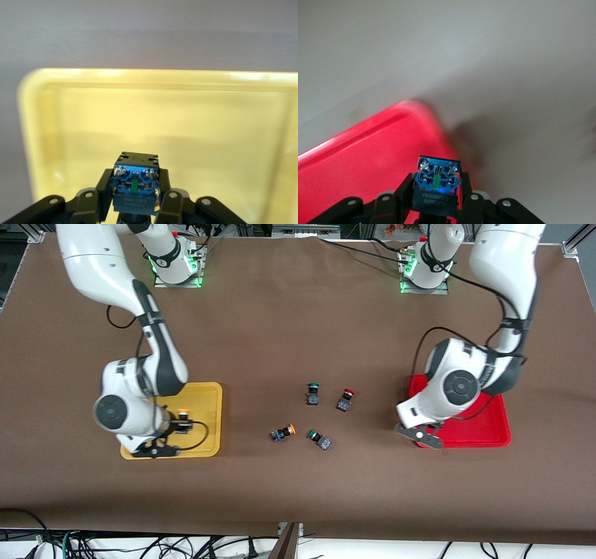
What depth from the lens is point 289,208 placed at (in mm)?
248

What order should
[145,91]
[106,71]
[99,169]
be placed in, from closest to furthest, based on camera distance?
[106,71] < [145,91] < [99,169]

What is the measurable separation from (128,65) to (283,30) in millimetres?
177

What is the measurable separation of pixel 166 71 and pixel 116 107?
0.251 feet

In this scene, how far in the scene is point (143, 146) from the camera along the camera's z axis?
24.3cm

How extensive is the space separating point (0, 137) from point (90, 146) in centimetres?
11.8

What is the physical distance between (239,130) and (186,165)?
0.267 ft

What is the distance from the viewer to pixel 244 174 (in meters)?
0.253

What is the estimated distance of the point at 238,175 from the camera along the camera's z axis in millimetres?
253

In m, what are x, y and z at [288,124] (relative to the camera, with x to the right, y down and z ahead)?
(0.175, 0.016, 0.234)

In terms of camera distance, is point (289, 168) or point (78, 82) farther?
point (289, 168)

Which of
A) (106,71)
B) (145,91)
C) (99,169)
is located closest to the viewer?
(106,71)

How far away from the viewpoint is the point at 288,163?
242 millimetres

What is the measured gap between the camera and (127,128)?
0.237m

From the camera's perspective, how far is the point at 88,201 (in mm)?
111

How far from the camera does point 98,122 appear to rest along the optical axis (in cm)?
23.6

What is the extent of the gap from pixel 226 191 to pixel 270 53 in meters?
0.185

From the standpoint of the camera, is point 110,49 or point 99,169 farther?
point 99,169

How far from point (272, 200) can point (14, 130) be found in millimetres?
361

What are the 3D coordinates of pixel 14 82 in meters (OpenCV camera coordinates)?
(-0.163, -0.035, 0.226)

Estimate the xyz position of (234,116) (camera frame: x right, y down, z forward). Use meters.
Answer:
(0.106, 0.006, 0.232)

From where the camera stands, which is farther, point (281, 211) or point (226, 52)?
point (281, 211)

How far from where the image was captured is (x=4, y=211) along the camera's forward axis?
0.272 m
